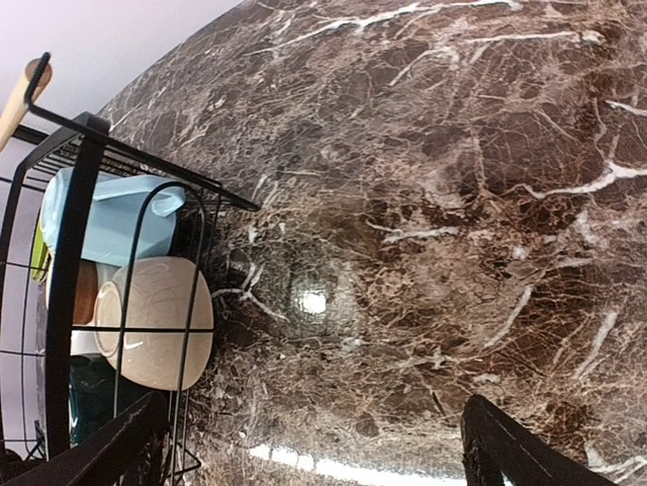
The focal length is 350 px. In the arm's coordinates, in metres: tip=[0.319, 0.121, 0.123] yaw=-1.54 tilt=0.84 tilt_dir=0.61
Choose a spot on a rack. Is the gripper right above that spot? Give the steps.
Rack: at (66, 305)
Spot straight below the gripper: (418, 369)
Error right in the picture: about -0.125 m
Error up in the picture: about 0.032 m
Picture right, in the arm's axes = (cos(yaw), sin(yaw)) = (cos(-1.54), sin(-1.54)) = (0.031, -1.000)
Picture up, in the arm's axes = (-sin(yaw), cos(yaw)) = (1.000, 0.031)
Move = error right * picture right + error up * picture up = -0.125 * (0.031, -1.000) + 0.032 * (1.000, 0.031) = (0.028, 0.126) m
Target = tip + move = (0.319, 0.121) + (0.028, 0.126) = (0.347, 0.247) m
Length of the move = sqrt(0.028^2 + 0.126^2) = 0.129 m
Lined up (within 0.02 m)? 0.129 >= 0.02, so no
